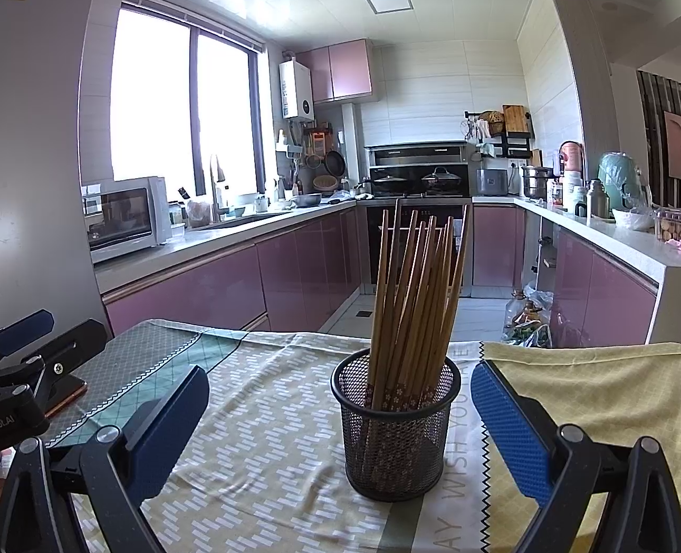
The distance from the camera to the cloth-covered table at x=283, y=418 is 12.3 inches.
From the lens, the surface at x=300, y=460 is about 10.0 inches away.
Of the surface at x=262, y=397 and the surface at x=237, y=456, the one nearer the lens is the surface at x=237, y=456.
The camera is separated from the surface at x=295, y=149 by 100.2 inches.
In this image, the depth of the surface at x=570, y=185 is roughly 54.8 inches.
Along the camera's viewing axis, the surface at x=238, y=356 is 17.4 inches out.
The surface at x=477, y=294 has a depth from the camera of 94.8 inches.
